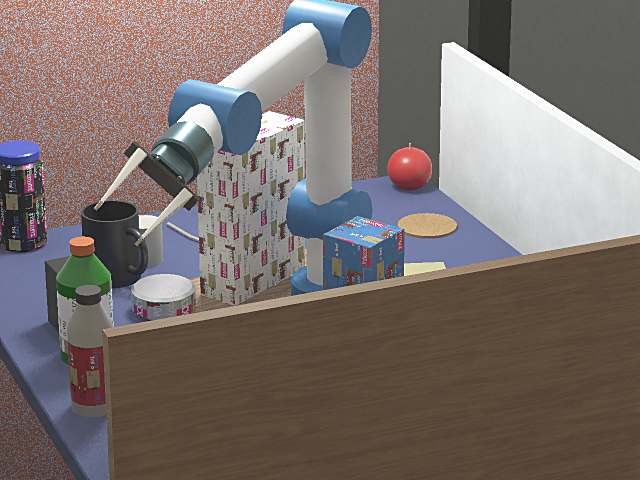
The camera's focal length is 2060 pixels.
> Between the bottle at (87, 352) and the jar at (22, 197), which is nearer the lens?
the bottle
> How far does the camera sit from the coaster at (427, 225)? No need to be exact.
10 feet
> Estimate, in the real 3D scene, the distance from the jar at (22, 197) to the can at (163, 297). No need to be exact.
1 foot
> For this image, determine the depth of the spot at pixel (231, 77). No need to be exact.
8 feet
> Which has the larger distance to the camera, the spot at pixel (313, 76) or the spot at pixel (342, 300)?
the spot at pixel (313, 76)
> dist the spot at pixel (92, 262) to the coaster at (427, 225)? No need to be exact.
2 feet
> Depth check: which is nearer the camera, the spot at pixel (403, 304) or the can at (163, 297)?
the spot at pixel (403, 304)
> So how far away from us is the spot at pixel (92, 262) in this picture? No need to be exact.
8 feet
